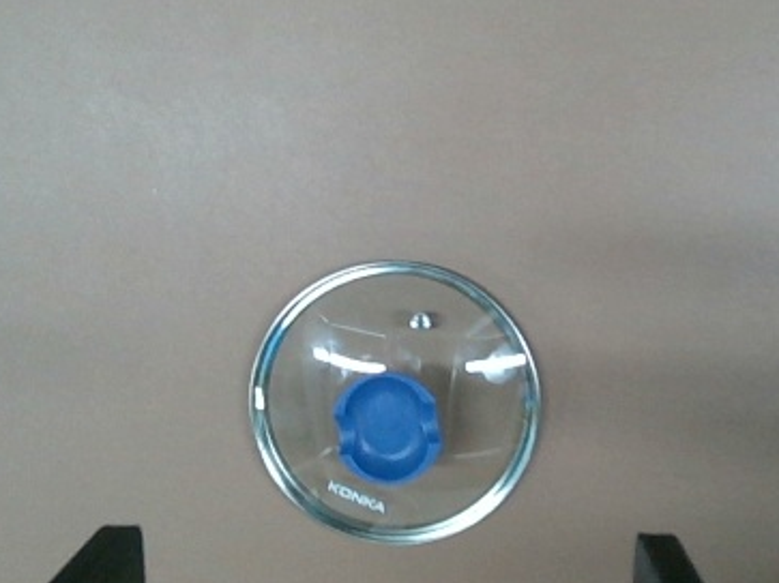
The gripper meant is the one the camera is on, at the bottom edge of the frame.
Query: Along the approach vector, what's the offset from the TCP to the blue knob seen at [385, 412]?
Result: Roughly 0.283 m.
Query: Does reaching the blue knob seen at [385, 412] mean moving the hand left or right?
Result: Left.
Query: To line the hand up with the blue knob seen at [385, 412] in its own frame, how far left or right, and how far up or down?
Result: 0.021 m left and 0.042 m down.
